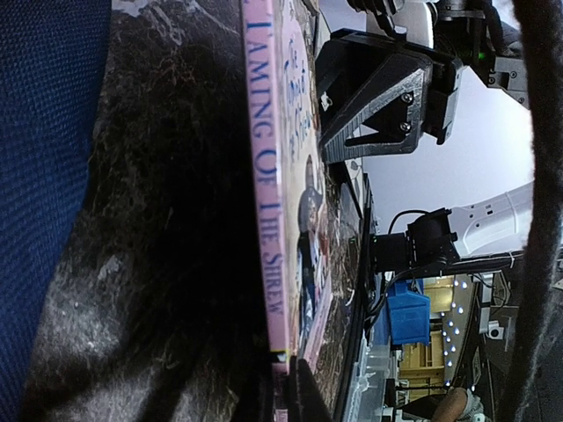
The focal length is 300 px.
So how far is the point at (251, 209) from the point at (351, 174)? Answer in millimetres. roughly 237 millimetres
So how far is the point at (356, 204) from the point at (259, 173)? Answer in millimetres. roughly 377 millimetres
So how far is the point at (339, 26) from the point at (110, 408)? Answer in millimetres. roughly 589 millimetres
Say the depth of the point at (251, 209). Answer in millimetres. roughly 152 millimetres
